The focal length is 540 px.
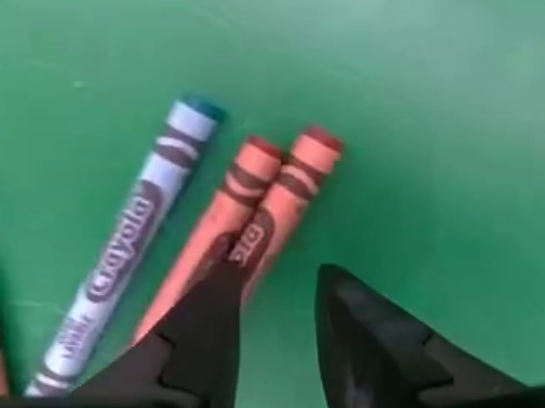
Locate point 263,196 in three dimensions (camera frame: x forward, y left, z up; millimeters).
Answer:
(104, 2, 1)

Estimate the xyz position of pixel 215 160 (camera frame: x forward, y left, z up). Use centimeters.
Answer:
(10.7, 1.2, 0.9)

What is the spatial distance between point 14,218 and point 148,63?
4.5cm

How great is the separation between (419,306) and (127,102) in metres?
0.071

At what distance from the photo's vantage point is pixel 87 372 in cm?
11.6

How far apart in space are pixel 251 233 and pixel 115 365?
44 mm

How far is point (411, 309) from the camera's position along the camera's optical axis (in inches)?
4.31

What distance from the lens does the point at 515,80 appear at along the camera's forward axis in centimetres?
10.1

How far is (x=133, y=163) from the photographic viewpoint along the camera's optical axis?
109mm

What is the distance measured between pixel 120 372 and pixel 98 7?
0.074 m

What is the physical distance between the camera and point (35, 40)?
106 mm

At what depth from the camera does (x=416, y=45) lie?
3.98 inches

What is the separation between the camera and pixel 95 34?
105mm

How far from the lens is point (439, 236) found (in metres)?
0.107

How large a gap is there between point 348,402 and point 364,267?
0.029 metres

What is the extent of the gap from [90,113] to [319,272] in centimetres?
5.6

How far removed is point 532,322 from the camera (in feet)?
0.354

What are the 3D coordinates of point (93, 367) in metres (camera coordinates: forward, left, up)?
(0.116, 0.040, -0.036)
